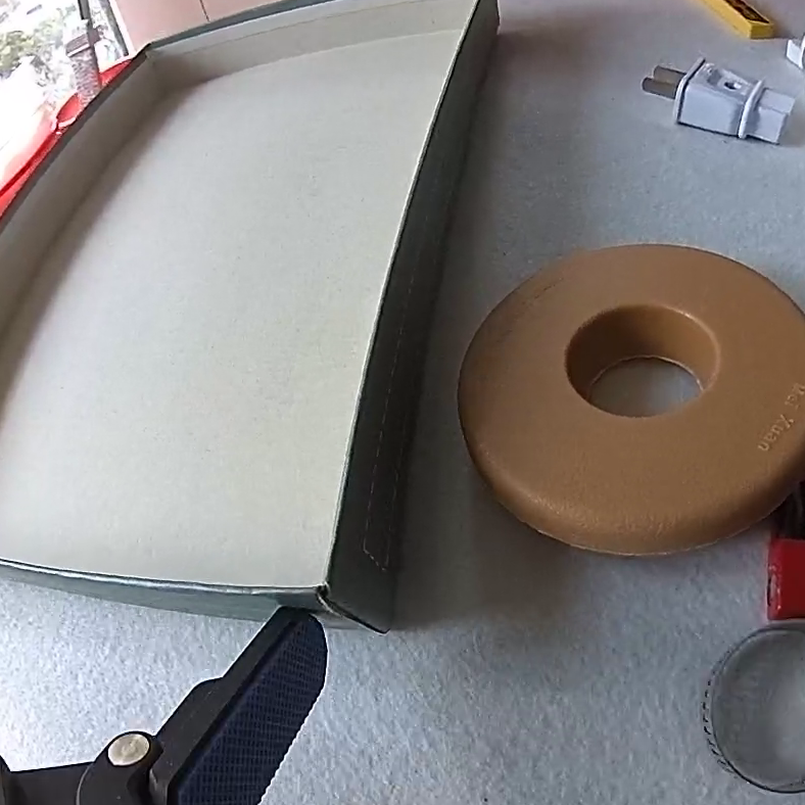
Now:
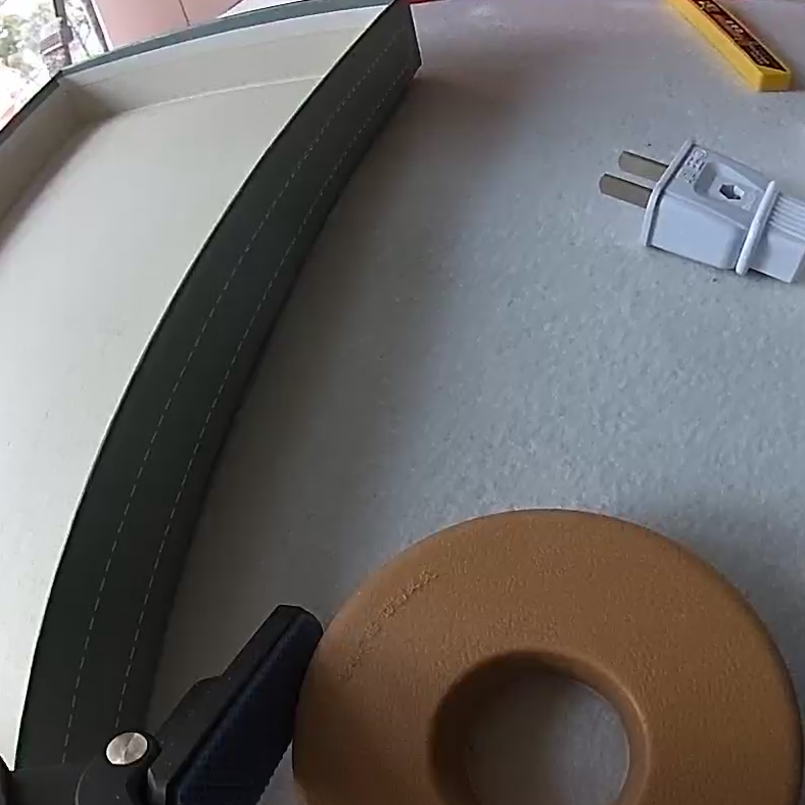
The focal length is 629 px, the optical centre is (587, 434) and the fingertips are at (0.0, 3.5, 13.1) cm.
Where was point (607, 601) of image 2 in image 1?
[679, 274]
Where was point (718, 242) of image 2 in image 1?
[724, 113]
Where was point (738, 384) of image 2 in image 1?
[744, 195]
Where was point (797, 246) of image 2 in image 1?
[778, 115]
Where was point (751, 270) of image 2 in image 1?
[749, 135]
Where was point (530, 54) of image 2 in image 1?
[576, 18]
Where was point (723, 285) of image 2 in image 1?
[730, 144]
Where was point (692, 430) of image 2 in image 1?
[716, 218]
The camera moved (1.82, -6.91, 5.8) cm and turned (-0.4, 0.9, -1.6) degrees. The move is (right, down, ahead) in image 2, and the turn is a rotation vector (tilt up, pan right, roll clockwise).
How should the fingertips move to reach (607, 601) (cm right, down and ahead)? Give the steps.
Match in image 1: (679, 274)
Lens distortion: small
Corrected for the turn = (679, 274) rotated by (0.4, -0.9, 1.6) degrees = (674, 272)
Disparity in y = 272 - 601 = -329 px
Pixels from centre = 272 - 434 = -162 px
Depth = (focal length * move down - pixels from centre * move ahead) / disparity = (629 * (-6.91) - (-162) * 5.8) / (-329) = (-4346.39 - (-939.6)) / (-329) = -3406.79 / (-329) = 10.4 cm
Right of the camera = (x - centre x) * depth / focal length = (607 - 587) * 10.4 / 629 = 0.3 cm
Down from the camera = (y - centre y) * depth / focal length = (601 - 434) * 10.4 / 629 = 2.8 cm
Offset = (right, down, depth) - fingertips = (0.3, 2.8, 10.4) - (0.0, 3.5, 13.1) = (0.3, -0.7, -2.7) cm
Between the fingers? maybe
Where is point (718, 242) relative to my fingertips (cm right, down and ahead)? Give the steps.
Match in image 1: (724, 113)
Lens distortion: too large to triangulate
Depth by eye ≈ 14.5 cm
Right of the camera ≈ 3.2 cm
Down from the camera ≈ -4.6 cm
Offset = (right, down, depth) - fingertips = (3.2, -4.6, 14.5) - (0.0, 3.5, 13.1) = (3.2, -8.1, 1.4) cm
Between the fingers? no
